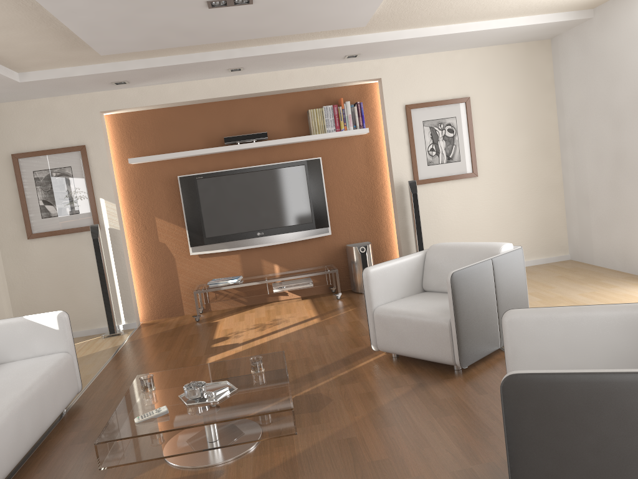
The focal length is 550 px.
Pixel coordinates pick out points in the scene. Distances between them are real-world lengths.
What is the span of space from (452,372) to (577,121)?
12.2ft

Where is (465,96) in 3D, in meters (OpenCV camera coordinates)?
(1.62, -1.58, 6.13)

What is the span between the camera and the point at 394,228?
21.2 ft

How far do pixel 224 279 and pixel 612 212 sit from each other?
4073 mm

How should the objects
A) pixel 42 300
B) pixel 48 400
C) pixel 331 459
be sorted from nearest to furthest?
1. pixel 331 459
2. pixel 48 400
3. pixel 42 300

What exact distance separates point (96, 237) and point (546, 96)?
5.13 metres

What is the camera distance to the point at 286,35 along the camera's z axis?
4507 mm

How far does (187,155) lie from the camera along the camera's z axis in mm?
5916

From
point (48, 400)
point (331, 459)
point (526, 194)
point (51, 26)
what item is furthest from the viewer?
point (526, 194)

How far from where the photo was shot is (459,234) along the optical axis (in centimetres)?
628

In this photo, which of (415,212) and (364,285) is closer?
(364,285)

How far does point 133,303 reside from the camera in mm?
5947

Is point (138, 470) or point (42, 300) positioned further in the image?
point (42, 300)

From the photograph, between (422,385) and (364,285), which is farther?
(364,285)

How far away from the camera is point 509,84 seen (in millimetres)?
6180

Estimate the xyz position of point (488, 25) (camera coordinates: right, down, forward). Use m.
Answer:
(1.62, -2.05, 5.28)

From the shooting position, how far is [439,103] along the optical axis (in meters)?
6.08

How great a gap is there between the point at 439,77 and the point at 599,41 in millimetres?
1572

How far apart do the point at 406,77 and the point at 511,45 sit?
1.24 metres

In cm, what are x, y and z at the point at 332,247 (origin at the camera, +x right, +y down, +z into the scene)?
(15, 9, 638)

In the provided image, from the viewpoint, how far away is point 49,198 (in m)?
5.74

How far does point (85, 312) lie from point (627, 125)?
5723 mm

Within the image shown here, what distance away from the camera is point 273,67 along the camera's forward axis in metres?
5.67
